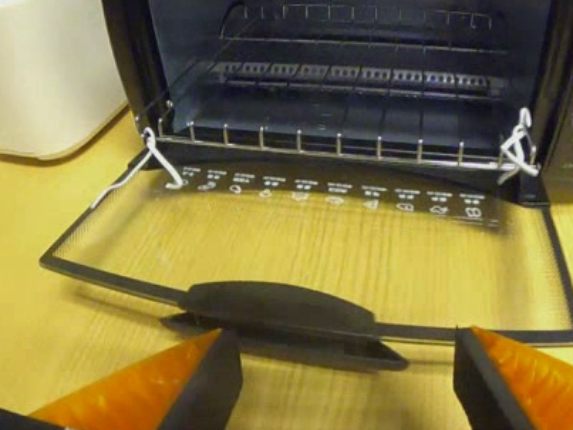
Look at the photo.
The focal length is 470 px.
Give me the depth of the lowered oven door seen at <320, 252>. Answer in meters. Format: JSON
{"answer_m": 0.263}

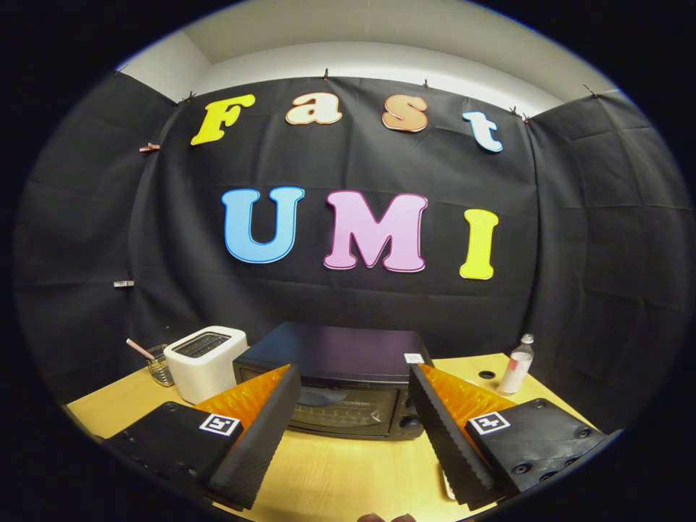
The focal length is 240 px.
Give me the depth of pixel <335, 337>. Answer in meters. Format: JSON
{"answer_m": 0.459}

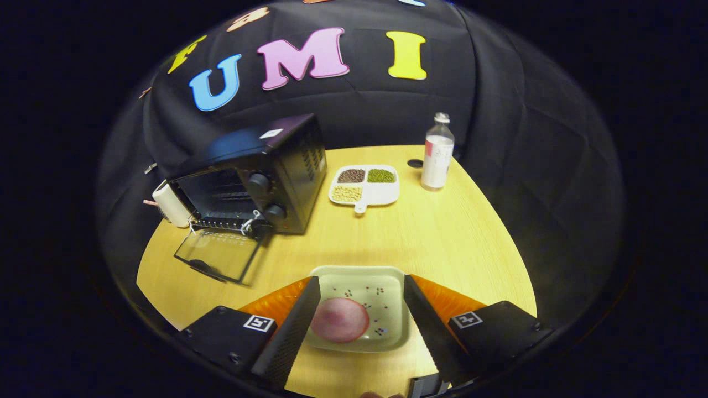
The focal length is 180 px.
Give me the depth of the white divided tray seen at <381, 192>. Answer in meters. Format: JSON
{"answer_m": 0.379}

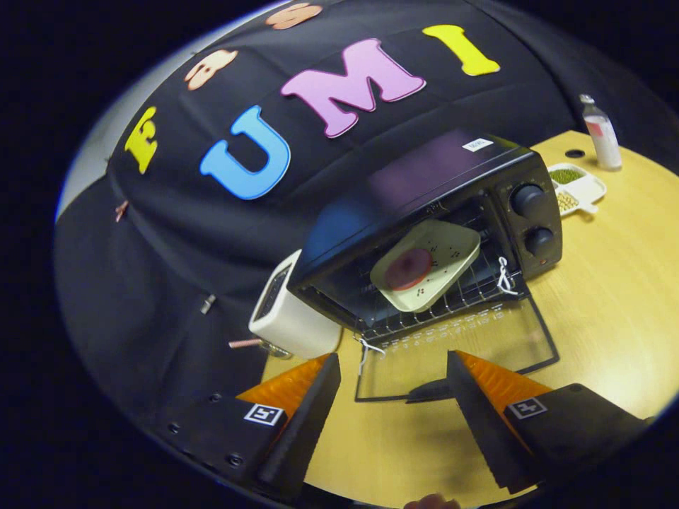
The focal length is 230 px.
Give me the depth of the white toaster seen at <286, 314>. Answer in meters. Format: JSON
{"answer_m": 0.356}

